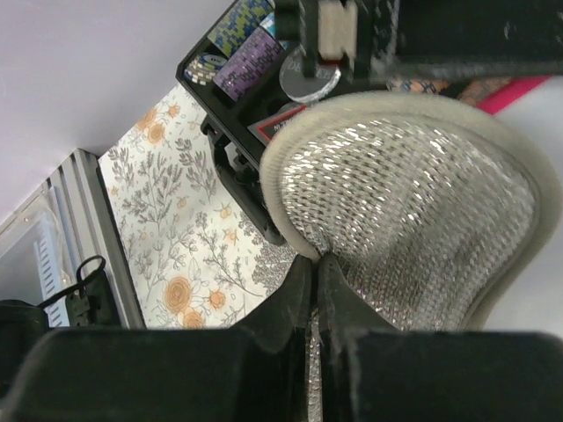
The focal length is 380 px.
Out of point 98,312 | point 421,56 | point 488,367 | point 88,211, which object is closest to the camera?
point 488,367

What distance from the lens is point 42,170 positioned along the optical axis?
619 millimetres

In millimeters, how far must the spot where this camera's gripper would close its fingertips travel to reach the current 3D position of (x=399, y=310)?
37

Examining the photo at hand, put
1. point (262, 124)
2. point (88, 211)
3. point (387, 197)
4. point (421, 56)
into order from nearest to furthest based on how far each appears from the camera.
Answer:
point (421, 56) → point (387, 197) → point (262, 124) → point (88, 211)

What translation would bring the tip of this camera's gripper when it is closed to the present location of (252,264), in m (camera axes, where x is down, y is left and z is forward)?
(0.034, 0.042, 0.242)

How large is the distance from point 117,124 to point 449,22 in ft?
1.919

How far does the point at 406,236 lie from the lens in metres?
0.122

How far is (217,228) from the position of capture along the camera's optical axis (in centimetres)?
42.6

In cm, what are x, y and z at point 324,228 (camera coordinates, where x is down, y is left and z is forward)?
(0.6, -1.5, 12.8)

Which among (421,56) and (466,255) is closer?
(421,56)

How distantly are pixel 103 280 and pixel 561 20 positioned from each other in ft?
1.662

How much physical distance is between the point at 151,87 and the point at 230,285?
1.086 ft

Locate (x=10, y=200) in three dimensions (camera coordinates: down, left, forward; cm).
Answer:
(-1.7, 42.5, 63.7)

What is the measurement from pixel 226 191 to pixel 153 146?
150mm

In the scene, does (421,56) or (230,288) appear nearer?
(421,56)

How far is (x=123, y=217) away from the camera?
0.512 meters

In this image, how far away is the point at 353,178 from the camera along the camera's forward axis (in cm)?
11.7

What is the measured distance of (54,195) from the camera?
604 mm

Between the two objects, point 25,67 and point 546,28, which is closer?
point 546,28

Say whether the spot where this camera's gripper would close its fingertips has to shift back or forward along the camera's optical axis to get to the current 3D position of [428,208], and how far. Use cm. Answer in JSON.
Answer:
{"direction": "back", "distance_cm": 3.3}

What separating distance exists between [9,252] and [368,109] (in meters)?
0.694

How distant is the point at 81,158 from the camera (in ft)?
1.963

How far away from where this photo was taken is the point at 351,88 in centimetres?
31.7

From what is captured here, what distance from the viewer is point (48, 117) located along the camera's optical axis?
0.552 meters

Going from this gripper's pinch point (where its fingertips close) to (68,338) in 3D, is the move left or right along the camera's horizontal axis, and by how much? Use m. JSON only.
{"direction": "left", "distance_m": 0.033}

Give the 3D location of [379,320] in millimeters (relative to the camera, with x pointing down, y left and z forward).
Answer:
(24, -21, 80)

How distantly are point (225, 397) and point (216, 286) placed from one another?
38.6 centimetres
